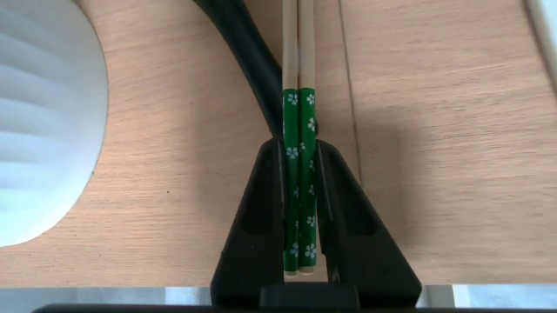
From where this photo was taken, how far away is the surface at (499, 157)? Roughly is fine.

In camera coordinates, the surface at (499, 157) has a depth of 14 centimetres.

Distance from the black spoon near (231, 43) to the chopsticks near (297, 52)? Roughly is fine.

The straight-line distance between the chopsticks near (297, 52) and the black spoon near (231, 43) is 4 centimetres.

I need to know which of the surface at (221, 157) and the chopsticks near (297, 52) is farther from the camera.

From the camera's viewpoint, the farther of the surface at (221, 157) and the chopsticks near (297, 52) is the surface at (221, 157).

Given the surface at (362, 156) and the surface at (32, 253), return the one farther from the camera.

Between the surface at (362, 156) and the surface at (32, 253), the more distant from the lens is the surface at (32, 253).

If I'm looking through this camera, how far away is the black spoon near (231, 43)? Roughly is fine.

From the look of it, the black spoon near (231, 43) is 14 centimetres from the camera.

